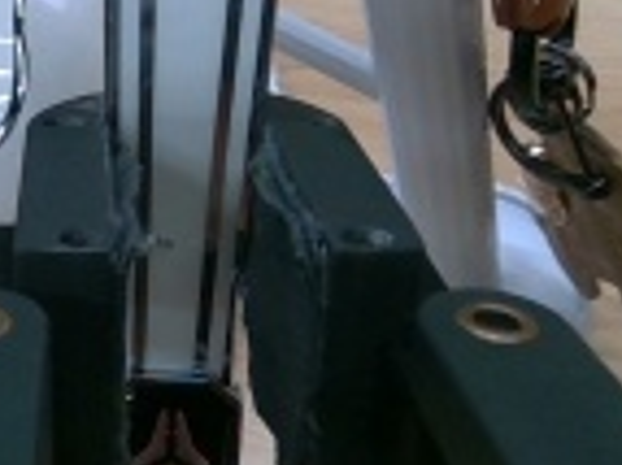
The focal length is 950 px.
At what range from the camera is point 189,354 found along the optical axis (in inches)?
4.49

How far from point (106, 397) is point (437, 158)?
11.8cm

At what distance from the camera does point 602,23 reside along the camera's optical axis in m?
0.295

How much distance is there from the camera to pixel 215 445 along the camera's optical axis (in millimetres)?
114

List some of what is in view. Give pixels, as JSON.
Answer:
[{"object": "clear tag", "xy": [197, 19]}]

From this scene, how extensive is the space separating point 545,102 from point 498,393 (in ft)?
0.366

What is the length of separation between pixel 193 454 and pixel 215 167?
0.115 feet

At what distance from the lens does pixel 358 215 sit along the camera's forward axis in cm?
8.6

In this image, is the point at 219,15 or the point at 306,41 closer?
the point at 219,15

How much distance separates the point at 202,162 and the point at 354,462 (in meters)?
0.034

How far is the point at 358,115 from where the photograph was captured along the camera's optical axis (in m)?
0.291

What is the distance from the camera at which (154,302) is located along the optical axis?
0.360 feet

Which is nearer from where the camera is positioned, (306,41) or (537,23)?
(537,23)

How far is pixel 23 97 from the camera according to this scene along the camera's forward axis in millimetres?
189

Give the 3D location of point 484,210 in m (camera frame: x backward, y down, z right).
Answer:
(-0.206, -0.005, 0.034)

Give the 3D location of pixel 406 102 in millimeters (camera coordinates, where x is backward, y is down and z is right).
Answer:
(-179, -24, 17)

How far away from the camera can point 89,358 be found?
0.264 feet
